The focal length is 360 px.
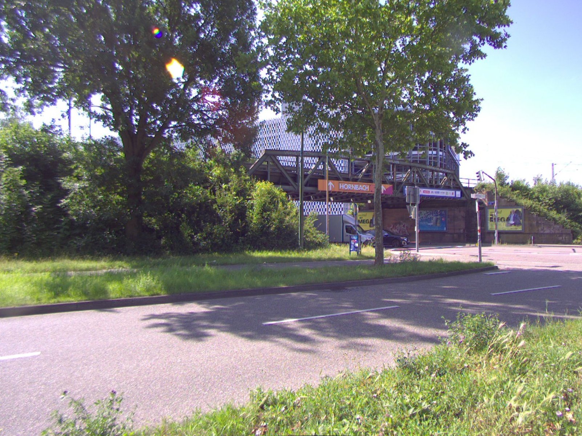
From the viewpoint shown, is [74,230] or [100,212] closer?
[100,212]

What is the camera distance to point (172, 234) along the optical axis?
20201 mm

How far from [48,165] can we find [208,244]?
33.3 feet

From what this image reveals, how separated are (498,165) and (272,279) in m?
44.3

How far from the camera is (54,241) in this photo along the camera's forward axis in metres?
18.1

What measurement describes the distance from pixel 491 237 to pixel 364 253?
29151 millimetres

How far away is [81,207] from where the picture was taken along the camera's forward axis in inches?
733

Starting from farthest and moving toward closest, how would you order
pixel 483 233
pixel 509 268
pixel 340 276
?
pixel 483 233
pixel 509 268
pixel 340 276

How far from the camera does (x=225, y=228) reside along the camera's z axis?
21.0 metres

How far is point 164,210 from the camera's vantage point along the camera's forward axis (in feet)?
71.7

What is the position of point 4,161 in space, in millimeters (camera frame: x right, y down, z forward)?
(-15861, -3020, 21142)

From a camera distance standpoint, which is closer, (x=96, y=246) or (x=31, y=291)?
(x=31, y=291)

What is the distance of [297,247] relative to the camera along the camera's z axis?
21.6 meters

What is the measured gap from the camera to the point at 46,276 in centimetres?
987

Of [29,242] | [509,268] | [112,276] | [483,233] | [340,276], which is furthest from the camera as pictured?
[483,233]

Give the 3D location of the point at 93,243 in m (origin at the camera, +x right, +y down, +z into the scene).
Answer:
(-10.07, 1.24, 19.10)

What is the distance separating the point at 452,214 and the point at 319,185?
19853 millimetres

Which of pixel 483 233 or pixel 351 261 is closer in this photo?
pixel 351 261

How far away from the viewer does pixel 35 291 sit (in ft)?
25.9

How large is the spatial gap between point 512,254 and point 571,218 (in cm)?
2584

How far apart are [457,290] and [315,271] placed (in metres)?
4.59

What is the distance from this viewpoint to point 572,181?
47364 mm

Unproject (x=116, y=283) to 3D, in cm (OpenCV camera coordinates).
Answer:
(-394, 145, 844)
